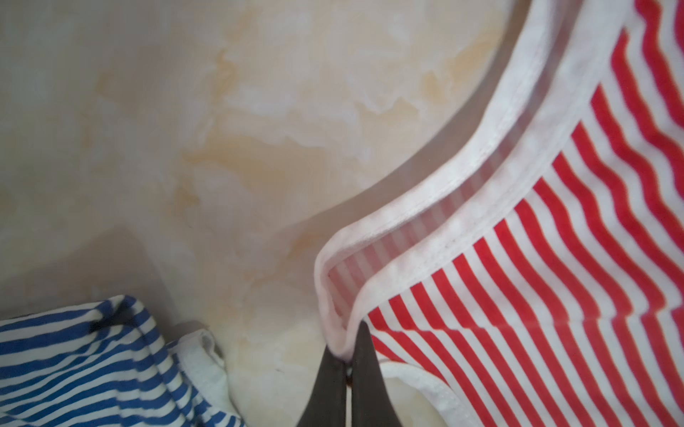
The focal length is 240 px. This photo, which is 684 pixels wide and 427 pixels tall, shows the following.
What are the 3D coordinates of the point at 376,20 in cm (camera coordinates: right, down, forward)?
(1.2, -6.3, 8.6)

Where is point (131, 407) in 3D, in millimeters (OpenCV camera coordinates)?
(-101, 90, 114)

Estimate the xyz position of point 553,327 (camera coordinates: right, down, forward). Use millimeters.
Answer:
(85, 46, 97)

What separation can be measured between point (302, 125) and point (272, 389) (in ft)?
0.425

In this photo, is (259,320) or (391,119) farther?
(259,320)

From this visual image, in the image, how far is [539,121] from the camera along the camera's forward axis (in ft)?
0.259

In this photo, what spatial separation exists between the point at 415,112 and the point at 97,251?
0.169m

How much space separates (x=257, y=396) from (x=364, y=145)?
138 millimetres

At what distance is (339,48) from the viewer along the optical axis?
0.090m

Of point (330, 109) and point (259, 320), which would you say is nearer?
point (330, 109)

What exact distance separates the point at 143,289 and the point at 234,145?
0.299 ft

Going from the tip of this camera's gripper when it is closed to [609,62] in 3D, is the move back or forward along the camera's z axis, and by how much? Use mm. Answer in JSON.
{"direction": "back", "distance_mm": 22}

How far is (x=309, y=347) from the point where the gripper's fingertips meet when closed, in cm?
3.5

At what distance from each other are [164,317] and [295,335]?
0.239ft

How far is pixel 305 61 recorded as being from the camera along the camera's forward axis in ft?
0.302

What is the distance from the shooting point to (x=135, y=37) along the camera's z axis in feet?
0.324

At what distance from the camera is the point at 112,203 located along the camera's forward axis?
117mm

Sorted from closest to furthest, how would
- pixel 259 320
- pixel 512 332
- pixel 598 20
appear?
1. pixel 598 20
2. pixel 512 332
3. pixel 259 320

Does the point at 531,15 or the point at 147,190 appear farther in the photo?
the point at 147,190

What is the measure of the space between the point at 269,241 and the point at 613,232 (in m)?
0.133

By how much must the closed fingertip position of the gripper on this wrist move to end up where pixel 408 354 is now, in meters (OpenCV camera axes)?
(0.030, 0.011, 0.013)

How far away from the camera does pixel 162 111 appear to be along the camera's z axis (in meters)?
0.104

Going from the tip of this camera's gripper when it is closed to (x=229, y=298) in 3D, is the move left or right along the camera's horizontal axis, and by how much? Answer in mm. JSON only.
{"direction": "left", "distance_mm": 57}

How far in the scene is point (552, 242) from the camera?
0.088 m

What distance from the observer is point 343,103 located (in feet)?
0.307

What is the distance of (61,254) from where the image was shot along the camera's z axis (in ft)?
0.422

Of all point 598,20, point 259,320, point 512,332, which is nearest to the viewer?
point 598,20
